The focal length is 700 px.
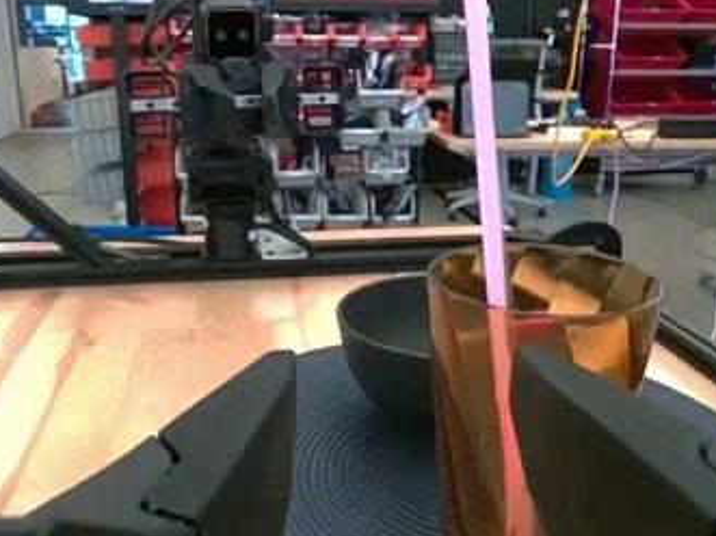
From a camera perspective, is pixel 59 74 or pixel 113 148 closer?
pixel 113 148

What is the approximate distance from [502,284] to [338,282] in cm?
49.4

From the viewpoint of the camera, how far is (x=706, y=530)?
2.37 inches

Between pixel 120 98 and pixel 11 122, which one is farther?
pixel 11 122

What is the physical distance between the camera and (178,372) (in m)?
0.537

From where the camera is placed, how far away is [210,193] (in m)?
0.743

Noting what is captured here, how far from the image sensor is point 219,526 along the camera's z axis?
2.48 inches

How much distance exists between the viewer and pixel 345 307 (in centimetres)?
47.6

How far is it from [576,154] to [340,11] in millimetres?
916

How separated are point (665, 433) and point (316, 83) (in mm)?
2298

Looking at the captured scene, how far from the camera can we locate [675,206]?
479.4cm

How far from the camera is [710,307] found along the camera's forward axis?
120.27 inches

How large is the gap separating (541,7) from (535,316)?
5168mm

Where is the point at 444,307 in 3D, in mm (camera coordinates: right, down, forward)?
(33, 15, 271)

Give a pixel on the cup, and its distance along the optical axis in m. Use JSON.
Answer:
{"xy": [474, 457], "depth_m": 0.280}

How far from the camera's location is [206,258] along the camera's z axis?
0.749m

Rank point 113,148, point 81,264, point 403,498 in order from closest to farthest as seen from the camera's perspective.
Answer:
point 403,498, point 81,264, point 113,148

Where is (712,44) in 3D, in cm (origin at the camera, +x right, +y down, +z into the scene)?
(243.3, -154.1, 484.2)
